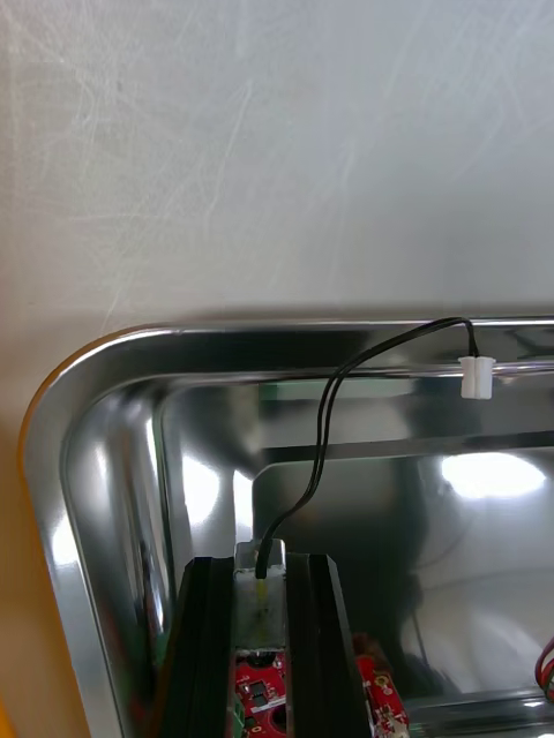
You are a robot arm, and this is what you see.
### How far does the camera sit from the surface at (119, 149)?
11.1 cm

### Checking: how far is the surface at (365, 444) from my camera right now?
15.0 cm

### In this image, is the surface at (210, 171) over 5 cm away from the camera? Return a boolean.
true

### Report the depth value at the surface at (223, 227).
12.0 cm

